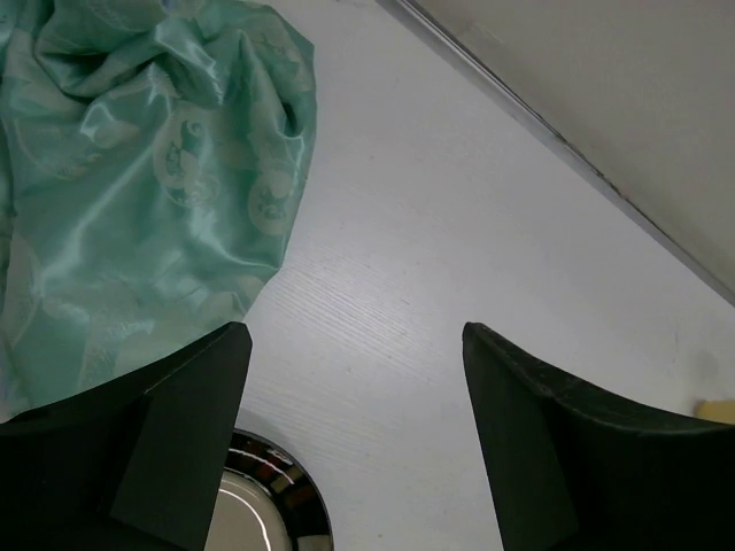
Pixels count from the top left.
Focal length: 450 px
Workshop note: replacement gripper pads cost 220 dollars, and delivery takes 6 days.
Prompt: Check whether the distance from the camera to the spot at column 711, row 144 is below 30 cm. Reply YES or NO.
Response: NO

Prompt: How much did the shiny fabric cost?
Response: Can't tell from the photo.

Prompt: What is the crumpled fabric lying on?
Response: The crumpled fabric is lying on a pale, whitish surface.

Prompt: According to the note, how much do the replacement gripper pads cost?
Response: The replacement gripper pads cost 220 dollars.

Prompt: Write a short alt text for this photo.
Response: A gripper's two dark fingers reach over a pale surface with a shiny green cloth and a round, dark-rimmed object.

